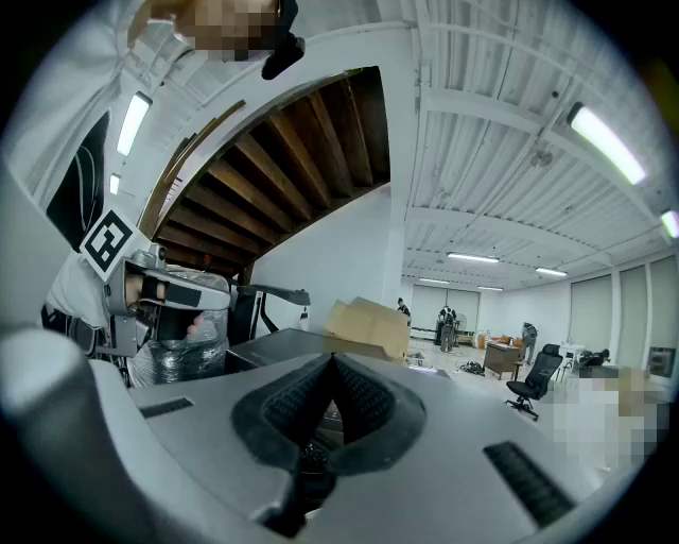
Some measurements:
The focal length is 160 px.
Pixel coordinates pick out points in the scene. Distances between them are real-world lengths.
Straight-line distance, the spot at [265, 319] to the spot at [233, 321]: 400 millimetres.
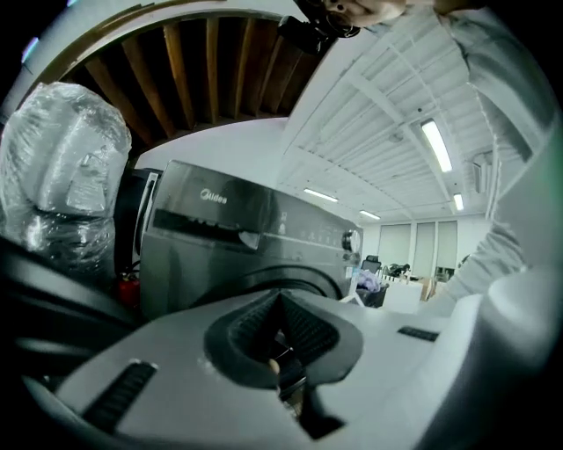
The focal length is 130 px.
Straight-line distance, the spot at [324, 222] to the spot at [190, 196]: 288 millimetres.
